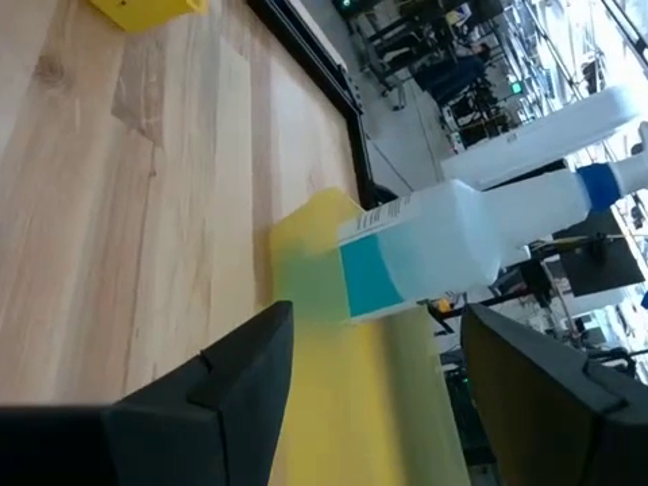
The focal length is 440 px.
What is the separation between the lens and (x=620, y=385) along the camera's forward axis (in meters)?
0.06

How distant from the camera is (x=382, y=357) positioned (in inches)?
19.11

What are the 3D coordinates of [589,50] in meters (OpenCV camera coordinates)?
(2.636, -1.911, 4.268)

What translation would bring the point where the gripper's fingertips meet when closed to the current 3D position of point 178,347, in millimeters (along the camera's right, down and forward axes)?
(-97, 40, 145)

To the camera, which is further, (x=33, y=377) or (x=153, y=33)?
(x=153, y=33)

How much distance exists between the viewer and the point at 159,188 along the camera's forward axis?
287 millimetres

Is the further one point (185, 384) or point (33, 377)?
point (33, 377)

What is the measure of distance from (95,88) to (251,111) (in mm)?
179

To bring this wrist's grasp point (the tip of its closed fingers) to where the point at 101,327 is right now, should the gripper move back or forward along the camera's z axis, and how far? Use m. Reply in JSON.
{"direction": "forward", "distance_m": 0.110}

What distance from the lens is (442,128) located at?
4.83m

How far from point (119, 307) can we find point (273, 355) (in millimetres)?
176

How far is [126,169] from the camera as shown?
0.878ft

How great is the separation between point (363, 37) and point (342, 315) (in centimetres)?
464.1

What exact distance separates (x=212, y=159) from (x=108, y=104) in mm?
88

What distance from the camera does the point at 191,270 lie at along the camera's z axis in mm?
284

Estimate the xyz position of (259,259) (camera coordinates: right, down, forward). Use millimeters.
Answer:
(-51, 14, 354)

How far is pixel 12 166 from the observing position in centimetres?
20.9

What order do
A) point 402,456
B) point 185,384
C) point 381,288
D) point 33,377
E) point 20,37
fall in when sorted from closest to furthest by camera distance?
point 185,384 < point 33,377 < point 20,37 < point 381,288 < point 402,456

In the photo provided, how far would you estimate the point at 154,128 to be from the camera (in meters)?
0.30

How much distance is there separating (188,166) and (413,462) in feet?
1.19

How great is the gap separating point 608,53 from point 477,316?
5281 millimetres

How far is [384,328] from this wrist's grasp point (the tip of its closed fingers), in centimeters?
41.2

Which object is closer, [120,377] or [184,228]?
[120,377]

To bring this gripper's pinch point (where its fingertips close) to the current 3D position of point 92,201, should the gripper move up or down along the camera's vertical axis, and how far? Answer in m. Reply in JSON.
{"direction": "up", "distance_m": 0.041}

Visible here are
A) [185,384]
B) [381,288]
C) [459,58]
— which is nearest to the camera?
[185,384]

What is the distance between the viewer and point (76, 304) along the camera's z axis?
0.21 meters

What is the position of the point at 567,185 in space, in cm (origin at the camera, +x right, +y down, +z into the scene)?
(16.7, -3.9, 29.6)
